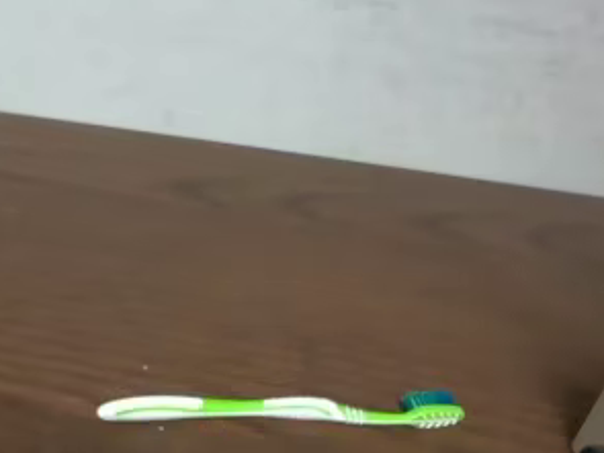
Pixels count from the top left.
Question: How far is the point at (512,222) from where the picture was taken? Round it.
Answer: 58 cm.

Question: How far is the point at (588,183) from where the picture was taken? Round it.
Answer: 65 cm.

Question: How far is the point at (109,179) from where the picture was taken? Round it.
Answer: 51 cm.

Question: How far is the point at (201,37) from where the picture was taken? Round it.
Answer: 56 cm.

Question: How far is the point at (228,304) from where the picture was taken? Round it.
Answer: 41 cm.

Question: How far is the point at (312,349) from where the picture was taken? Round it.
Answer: 38 cm.

